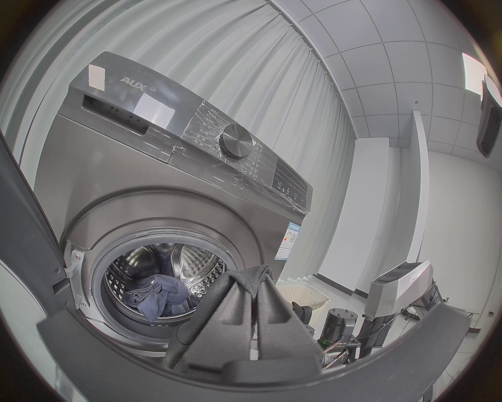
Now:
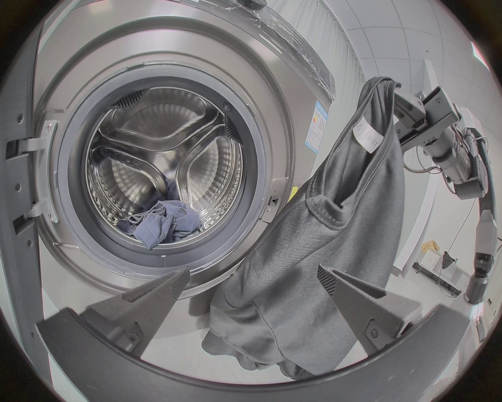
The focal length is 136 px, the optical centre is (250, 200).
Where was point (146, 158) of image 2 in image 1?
hidden
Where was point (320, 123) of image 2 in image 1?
[292, 238]
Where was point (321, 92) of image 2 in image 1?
[295, 214]
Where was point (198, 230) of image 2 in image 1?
[186, 299]
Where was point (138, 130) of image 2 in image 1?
hidden
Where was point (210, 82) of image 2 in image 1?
[198, 243]
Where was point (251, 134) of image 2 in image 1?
[229, 268]
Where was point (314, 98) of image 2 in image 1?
[288, 221]
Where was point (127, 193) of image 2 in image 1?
[127, 259]
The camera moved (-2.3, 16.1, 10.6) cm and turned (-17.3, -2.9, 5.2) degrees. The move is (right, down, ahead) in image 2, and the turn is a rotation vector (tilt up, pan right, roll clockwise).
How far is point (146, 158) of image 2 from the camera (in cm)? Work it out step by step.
Same point in image 1: hidden, so can't triangulate
Depth by eye ≈ 33.7 cm
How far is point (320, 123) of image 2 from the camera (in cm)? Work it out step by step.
Same point in image 1: (292, 238)
Lens distortion: too large to triangulate
Depth by eye ≈ 26.8 cm
